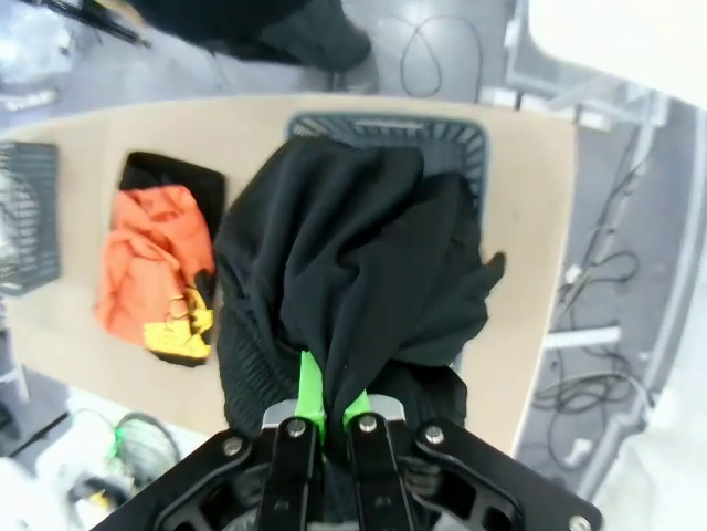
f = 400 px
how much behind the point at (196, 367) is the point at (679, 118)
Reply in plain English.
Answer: My estimate is 0.46 metres.
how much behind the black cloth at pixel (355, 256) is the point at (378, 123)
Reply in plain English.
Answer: My estimate is 0.31 metres.
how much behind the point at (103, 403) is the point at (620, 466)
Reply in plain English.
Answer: My estimate is 0.43 metres.
